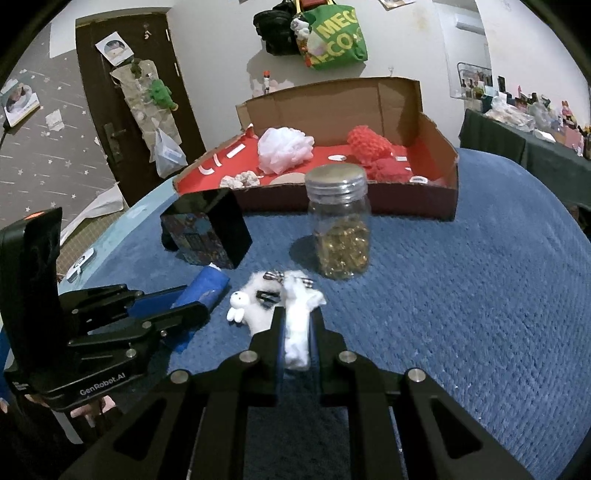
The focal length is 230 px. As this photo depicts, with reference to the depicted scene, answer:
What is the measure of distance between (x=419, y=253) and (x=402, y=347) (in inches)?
3.42

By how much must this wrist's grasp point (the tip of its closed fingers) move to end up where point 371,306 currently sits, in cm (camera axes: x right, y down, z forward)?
(5.0, -0.3, 1.6)

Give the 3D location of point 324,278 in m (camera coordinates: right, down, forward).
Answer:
(0.022, 0.017, 0.174)

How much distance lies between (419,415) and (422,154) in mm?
350

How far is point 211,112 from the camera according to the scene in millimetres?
1335

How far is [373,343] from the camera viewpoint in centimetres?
12.5

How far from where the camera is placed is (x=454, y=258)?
0.510 feet

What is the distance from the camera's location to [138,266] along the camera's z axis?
25.0 centimetres

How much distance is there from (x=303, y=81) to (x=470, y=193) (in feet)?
4.125

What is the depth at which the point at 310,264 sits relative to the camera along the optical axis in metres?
0.188

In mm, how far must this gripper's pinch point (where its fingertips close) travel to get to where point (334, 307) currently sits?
34

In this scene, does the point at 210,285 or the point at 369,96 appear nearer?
the point at 210,285

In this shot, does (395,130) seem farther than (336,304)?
Yes

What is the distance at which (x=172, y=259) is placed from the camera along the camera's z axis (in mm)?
241

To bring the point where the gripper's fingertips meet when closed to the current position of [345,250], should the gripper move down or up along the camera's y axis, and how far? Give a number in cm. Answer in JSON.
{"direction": "up", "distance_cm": 4.1}

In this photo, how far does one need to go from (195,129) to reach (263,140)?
152.2cm

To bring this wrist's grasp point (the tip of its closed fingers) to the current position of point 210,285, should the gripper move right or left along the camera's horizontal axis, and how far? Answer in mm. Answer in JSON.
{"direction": "left", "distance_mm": 68}

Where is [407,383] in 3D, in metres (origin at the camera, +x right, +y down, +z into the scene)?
(0.039, 0.045, 0.063)

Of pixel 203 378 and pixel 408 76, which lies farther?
pixel 408 76

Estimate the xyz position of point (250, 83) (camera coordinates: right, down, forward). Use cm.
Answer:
(-29.2, -110.8, 112.0)

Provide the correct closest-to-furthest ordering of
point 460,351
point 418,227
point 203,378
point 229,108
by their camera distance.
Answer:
point 203,378, point 460,351, point 418,227, point 229,108

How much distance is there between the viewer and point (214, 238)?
0.184 m

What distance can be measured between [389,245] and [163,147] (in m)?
1.433

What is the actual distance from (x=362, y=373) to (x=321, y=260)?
10.6cm

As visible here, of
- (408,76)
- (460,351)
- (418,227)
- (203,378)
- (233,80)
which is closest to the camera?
(203,378)

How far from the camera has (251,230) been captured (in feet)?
0.807

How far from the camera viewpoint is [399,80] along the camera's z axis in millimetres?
279
